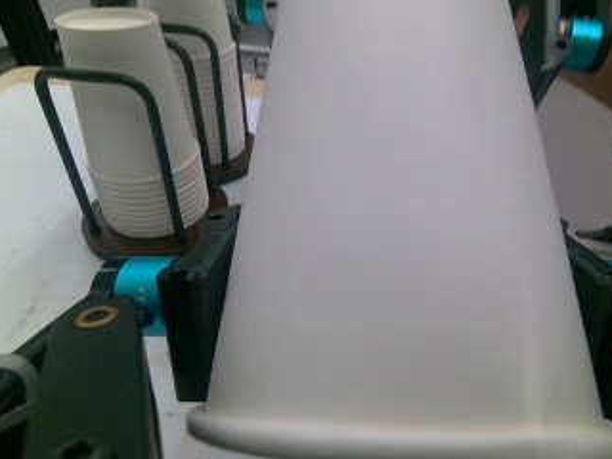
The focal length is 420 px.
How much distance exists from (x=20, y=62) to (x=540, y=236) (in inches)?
60.20

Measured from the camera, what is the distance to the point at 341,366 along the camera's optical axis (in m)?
0.066

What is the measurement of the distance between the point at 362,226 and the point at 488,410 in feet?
0.115

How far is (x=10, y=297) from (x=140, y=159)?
4.79 inches

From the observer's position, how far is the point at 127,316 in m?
0.073

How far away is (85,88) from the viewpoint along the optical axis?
9.85 inches

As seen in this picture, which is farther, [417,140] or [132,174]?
[132,174]

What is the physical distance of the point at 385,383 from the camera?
0.063 metres

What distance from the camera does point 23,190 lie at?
374 millimetres

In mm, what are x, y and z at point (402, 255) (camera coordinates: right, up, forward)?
(17, -4, 70)

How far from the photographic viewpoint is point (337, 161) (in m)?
0.077

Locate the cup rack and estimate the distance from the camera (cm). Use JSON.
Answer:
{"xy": [140, 238], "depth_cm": 30.7}

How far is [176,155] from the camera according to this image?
0.934ft

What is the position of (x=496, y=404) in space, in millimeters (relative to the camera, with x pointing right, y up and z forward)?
(29, -26, 60)

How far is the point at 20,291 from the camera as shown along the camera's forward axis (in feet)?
0.931

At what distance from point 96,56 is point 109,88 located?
0.018 meters

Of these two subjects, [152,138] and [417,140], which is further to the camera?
[152,138]
